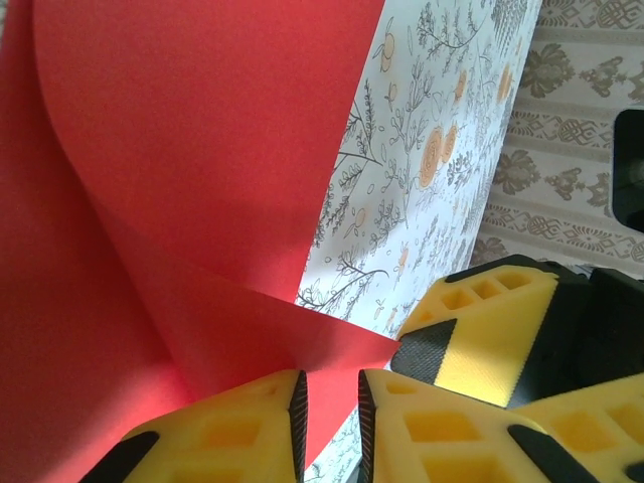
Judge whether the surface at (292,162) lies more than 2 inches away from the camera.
yes
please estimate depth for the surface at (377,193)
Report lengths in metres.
0.185 metres
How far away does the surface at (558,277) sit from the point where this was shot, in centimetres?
14.1 centimetres
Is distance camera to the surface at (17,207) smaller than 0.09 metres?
yes
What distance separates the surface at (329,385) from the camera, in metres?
0.108 metres
